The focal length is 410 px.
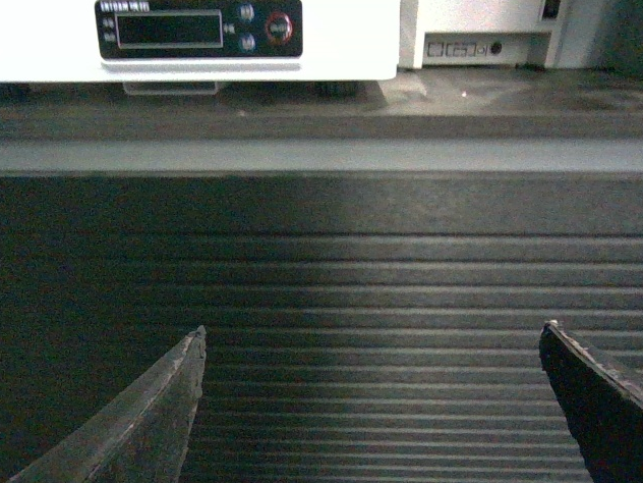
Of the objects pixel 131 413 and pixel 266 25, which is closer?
pixel 131 413

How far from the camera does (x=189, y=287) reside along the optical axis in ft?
1.090

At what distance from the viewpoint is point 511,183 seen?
281mm

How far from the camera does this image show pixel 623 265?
12.06 inches

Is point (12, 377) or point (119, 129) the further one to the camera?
point (12, 377)

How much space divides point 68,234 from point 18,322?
10.8 cm

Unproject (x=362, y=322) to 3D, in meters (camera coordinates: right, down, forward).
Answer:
(0.035, 0.068, 0.344)

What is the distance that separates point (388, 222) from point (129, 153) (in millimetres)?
186

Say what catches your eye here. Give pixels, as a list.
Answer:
- white receipt-printer stand (486, 32)
- white scale (199, 36)

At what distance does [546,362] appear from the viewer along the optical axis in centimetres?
9.2

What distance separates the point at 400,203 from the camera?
29.0 centimetres

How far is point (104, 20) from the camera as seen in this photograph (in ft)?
0.925

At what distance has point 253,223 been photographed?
0.301 metres

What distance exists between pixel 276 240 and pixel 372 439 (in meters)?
0.249

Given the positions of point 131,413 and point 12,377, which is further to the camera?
point 12,377

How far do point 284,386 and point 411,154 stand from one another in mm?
247

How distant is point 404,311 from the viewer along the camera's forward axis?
0.335 meters

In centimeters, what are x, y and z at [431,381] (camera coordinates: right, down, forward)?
(10.2, 12.9, 37.2)
